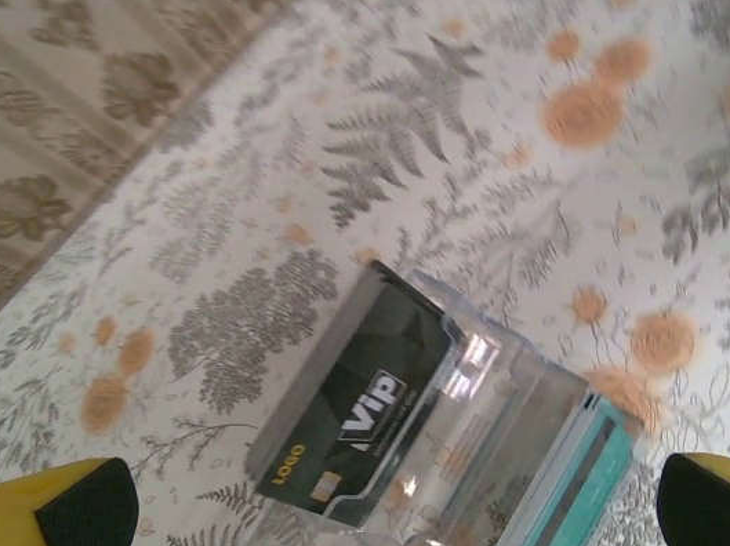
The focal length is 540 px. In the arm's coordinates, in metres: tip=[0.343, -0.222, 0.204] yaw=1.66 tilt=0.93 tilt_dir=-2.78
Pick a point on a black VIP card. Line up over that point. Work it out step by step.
Black VIP card: at (352, 421)
Going straight down, the gripper lands at: (514, 506)
Offset right in the picture ≈ -0.048 m
Offset up in the picture ≈ 0.029 m
Picture right, in the arm's axes = (cos(yaw), sin(yaw)) = (cos(1.66), sin(1.66)) = (-0.089, 0.996)
Picture up, in the arm's axes = (-sin(yaw), cos(yaw)) = (-0.996, -0.089)
Move = offset right × picture right + offset up × picture up = -0.048 × (-0.089, 0.996) + 0.029 × (-0.996, -0.089) = (-0.025, -0.050) m
Goal = tip + move = (0.343, -0.222) + (-0.025, -0.050) = (0.318, -0.272) m
Length of the move = √((-0.025)² + (-0.050)²) = 0.056 m
Lined up to begin with (within 0.02 m)? 0.056 ≥ 0.02, so no
